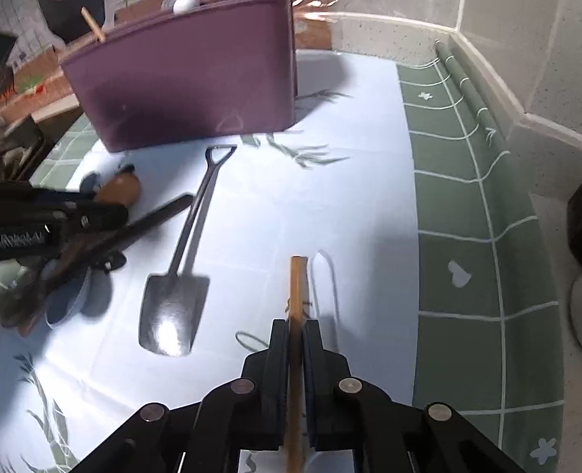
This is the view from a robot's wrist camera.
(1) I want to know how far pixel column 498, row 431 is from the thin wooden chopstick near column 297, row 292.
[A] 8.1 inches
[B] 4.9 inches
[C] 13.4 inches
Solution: B
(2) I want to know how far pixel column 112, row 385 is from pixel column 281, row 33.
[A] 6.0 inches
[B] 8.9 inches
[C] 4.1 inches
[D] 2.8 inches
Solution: B
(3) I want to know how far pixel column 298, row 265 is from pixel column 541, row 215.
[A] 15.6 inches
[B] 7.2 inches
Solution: B
